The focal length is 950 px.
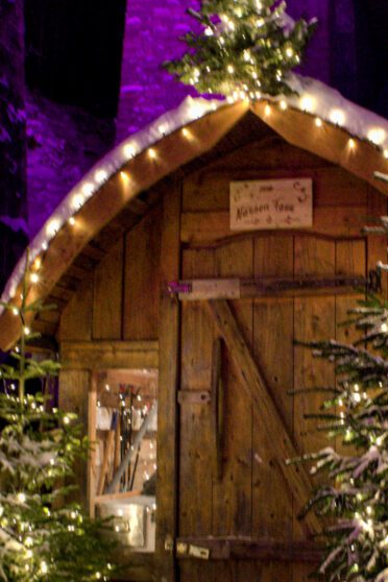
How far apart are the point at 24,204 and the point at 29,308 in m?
5.92

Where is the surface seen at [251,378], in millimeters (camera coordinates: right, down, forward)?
(489, 733, 8028)

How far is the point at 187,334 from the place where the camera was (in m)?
8.31

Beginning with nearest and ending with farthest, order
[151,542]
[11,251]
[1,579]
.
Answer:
[1,579] < [151,542] < [11,251]

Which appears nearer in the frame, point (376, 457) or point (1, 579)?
point (376, 457)

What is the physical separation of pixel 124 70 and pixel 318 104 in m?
7.53

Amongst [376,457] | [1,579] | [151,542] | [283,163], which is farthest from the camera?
[151,542]

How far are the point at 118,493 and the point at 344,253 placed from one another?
183 inches

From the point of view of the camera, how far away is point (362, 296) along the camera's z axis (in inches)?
309

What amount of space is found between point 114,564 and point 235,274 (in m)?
2.59

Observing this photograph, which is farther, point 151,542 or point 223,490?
point 151,542

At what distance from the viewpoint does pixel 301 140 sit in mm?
7517

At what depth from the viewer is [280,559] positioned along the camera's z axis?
7.82 metres

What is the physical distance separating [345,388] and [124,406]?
20.1ft

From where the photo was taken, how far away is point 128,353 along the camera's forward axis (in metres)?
8.51

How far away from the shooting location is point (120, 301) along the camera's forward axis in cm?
857

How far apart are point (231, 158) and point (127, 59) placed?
6630 millimetres

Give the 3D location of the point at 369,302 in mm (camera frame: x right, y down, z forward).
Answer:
(1115, 76, 6004)

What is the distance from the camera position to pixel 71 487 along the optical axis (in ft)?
25.5

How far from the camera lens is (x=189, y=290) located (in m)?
8.29

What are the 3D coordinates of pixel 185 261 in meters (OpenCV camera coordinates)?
(-0.08, -0.26, 8.38)

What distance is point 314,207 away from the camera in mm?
8018

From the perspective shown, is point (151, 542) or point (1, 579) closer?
point (1, 579)
